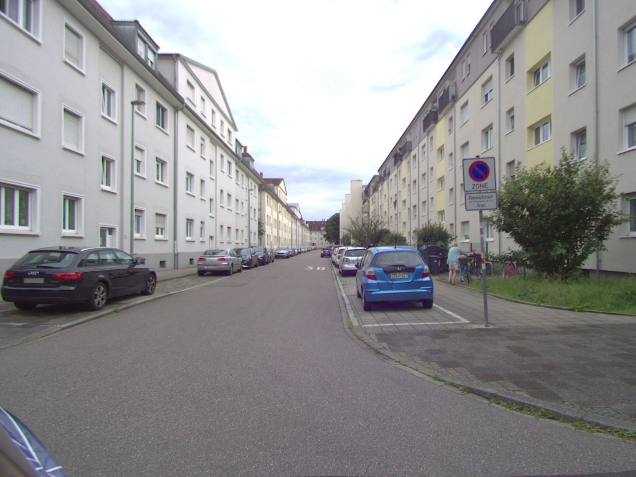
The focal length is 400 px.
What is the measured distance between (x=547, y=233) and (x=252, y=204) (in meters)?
43.0

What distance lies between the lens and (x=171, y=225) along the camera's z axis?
2458 cm

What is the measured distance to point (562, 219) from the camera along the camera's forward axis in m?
11.8

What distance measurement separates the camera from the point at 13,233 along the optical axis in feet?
40.5

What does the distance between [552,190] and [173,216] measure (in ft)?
68.7

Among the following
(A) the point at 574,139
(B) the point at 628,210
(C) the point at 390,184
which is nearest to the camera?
(B) the point at 628,210

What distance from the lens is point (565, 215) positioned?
10.8 metres

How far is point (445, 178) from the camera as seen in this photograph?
32.2 meters

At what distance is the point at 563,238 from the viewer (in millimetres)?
11154

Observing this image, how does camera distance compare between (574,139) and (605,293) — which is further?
(574,139)

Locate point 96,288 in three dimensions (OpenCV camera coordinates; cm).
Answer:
(-503, 110, 929)

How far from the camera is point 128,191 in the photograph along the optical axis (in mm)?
19355

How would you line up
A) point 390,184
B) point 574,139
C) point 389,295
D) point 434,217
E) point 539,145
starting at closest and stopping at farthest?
point 389,295 < point 574,139 < point 539,145 < point 434,217 < point 390,184

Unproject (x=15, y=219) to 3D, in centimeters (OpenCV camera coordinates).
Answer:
(-939, -58, 1281)

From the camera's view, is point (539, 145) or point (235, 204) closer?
point (539, 145)

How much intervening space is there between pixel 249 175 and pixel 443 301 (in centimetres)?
4045

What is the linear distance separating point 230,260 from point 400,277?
1362 centimetres

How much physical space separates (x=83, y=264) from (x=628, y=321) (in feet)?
37.2

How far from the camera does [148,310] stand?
10.1 metres

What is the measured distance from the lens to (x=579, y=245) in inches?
458

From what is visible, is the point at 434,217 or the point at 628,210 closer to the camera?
the point at 628,210

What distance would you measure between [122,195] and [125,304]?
391 inches

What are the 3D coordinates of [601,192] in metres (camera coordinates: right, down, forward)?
(7.85, -1.25, 10.64)
